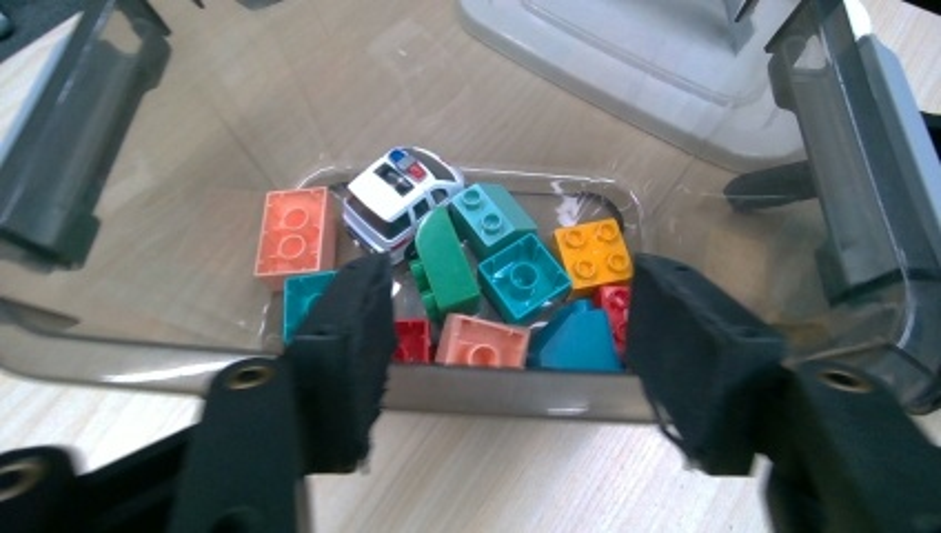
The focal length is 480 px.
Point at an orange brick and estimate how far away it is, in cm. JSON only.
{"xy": [298, 223], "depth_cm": 24.0}
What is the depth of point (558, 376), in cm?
10.4
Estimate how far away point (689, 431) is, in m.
0.08
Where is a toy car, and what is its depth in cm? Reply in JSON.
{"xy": [409, 183], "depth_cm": 22.4}
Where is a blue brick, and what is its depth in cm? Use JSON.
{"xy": [524, 280], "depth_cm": 22.6}
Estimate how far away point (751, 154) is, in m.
0.27
